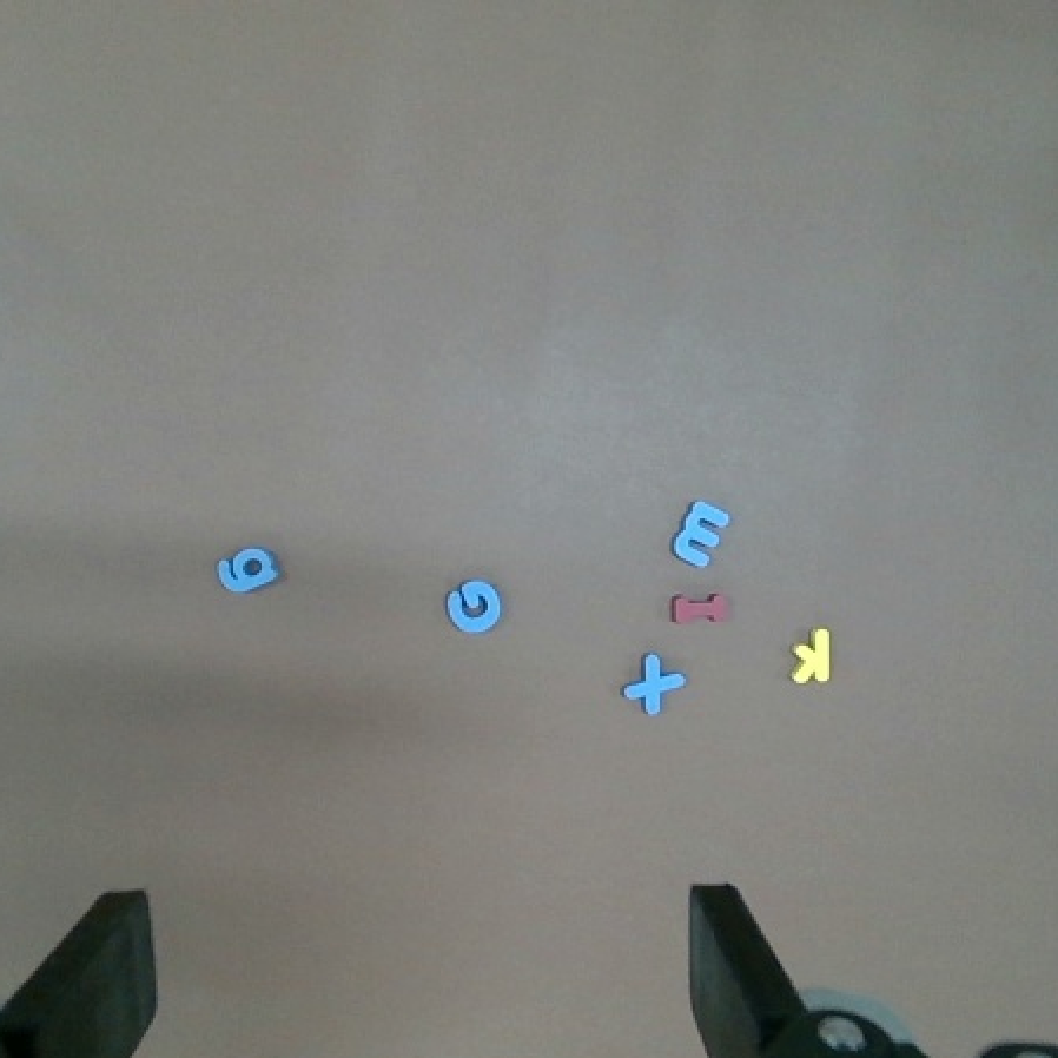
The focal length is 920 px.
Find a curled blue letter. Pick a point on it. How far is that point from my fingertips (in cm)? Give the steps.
Where the fingertips would meet: at (423, 901), depth ≈ 16.4 cm
Curled blue letter: at (250, 566), depth ≈ 56.2 cm
Ahead = object depth − fingertip depth = 56.2 − 16.4 = 39.8 cm
Right of the fingertips ≈ -13.2 cm
Down from the fingertips ≈ -6.1 cm
Straight-line distance = √(ahead² + right² + down²) = √(39.8² + (-13.2)² + (-6.1)²) = 42.4 cm
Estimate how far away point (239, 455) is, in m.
0.556
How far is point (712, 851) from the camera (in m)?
0.584
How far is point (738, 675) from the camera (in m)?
0.573
